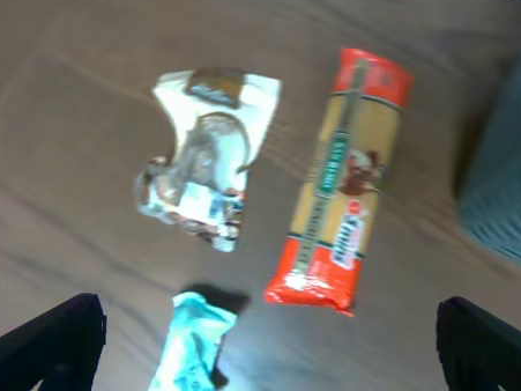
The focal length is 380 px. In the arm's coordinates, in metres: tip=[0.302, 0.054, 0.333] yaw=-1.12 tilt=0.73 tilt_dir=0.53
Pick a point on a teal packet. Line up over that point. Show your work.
Teal packet: pixel (201, 323)
Where the gripper would land: (288, 294)
Error right in the picture ≈ -0.088 m
Error up in the picture ≈ -0.028 m
Picture right, in the arm's axes = (cos(yaw), sin(yaw)) = (cos(-1.12), sin(-1.12)) = (0.436, -0.900)
Picture up, in the arm's axes = (-sin(yaw), cos(yaw)) = (0.900, 0.436)
Move = error right · picture right + error up · picture up = -0.088 · (0.436, -0.900) + (-0.028) · (0.900, 0.436) = (-0.064, 0.067) m
Target = tip + move = (0.302, 0.054) + (-0.064, 0.067) = (0.238, 0.121) m
Distance to move = √((-0.064)² + 0.067²) = 0.093 m
Lined up to begin with (within 0.02 m)? 0.093 ≥ 0.02, so no
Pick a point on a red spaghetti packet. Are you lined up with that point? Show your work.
Red spaghetti packet: pixel (314, 281)
Where the gripper would land: (288, 294)
Error right in the picture ≈ 0.028 m
Error up in the picture ≈ 0.014 m
Picture right, in the arm's axes = (cos(yaw), sin(yaw)) = (cos(-1.12), sin(-1.12)) = (0.436, -0.900)
Picture up, in the arm's axes = (-sin(yaw), cos(yaw)) = (0.900, 0.436)
Move = error right · picture right + error up · picture up = 0.028 · (0.436, -0.900) + 0.014 · (0.900, 0.436) = (0.025, -0.019) m
Target = tip + move = (0.302, 0.054) + (0.025, -0.019) = (0.327, 0.035) m
Distance to move = √(0.025² + (-0.019)²) = 0.031 m
Lined up (within 0.02 m)? 0.031 ≥ 0.02, so no
